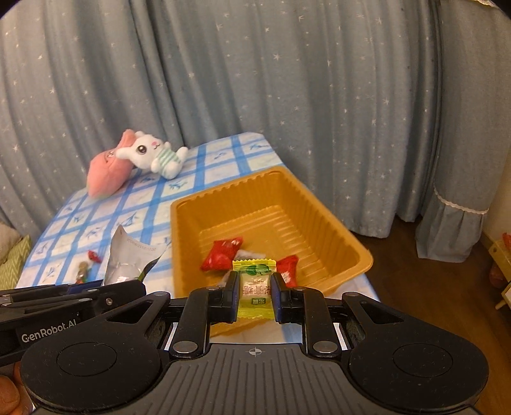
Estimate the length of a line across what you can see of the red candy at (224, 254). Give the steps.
Physical size ≈ 3.5 cm
Opposite edges: (211, 249), (233, 258)
Apparent size = sqrt((233 - 211)^2 + (258 - 249)^2) = 24 px
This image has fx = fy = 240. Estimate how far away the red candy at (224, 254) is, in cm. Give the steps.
Distance = focal length * physical size / apparent size = 240 * 3.5 / 24 = 35.0 cm
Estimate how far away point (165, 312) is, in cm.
8.2
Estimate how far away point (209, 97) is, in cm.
73.8
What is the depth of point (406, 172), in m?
1.10
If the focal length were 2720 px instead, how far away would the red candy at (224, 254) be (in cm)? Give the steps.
Distance = focal length * physical size / apparent size = 2720 * 3.5 / 24 = 396.7 cm
